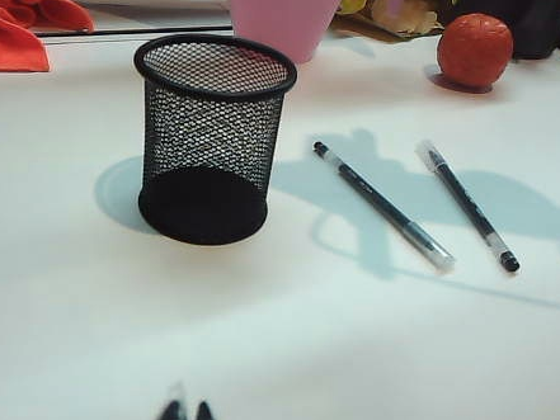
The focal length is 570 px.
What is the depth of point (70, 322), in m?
0.281
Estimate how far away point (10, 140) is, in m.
0.411
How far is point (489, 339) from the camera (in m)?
0.306
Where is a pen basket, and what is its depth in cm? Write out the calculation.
Pixel: (207, 164)
Edges: (215, 36), (215, 244)
Size in pixels = 244 - 36 = 208 px
Real size: about 12.3 cm
Depth = focal length * real size / size in pixels = 570 * 12.3 / 208 = 33.7 cm
